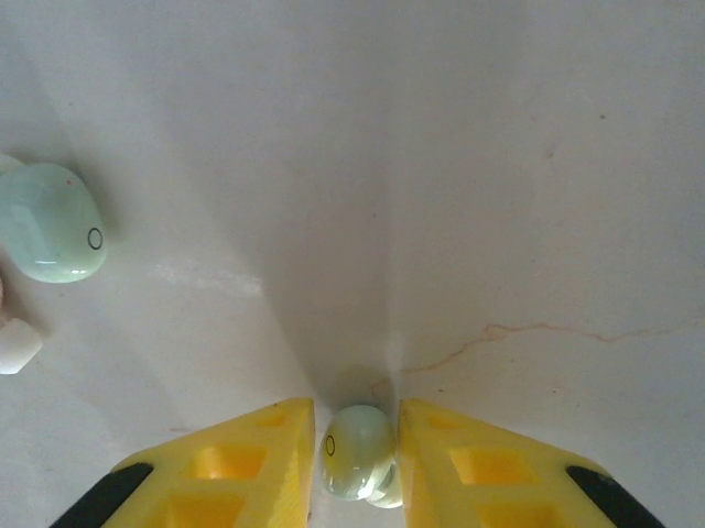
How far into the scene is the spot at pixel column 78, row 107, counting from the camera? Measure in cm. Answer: approximately 7.3 cm
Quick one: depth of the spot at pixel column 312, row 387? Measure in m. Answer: approximately 0.095 m
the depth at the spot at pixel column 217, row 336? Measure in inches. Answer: approximately 3.6 in
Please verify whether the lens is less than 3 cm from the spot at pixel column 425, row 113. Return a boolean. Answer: false
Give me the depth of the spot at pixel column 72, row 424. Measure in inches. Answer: approximately 4.4 in
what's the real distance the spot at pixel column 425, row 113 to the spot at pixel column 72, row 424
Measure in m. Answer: approximately 0.116 m
